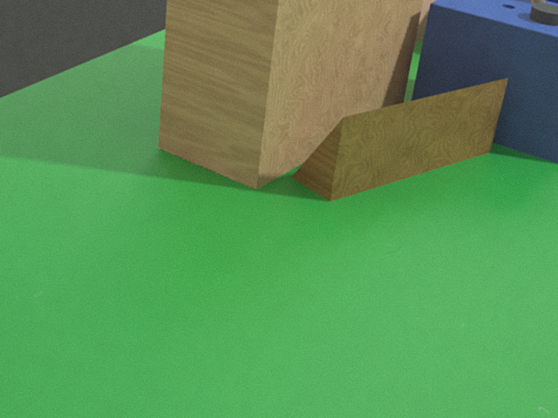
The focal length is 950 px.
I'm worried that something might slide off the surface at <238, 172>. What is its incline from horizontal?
90°.
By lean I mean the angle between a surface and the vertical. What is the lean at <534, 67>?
0°.
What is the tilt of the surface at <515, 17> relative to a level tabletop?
0°.
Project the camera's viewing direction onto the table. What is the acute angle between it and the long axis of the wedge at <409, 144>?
47°.
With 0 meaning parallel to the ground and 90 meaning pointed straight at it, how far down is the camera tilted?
29°.
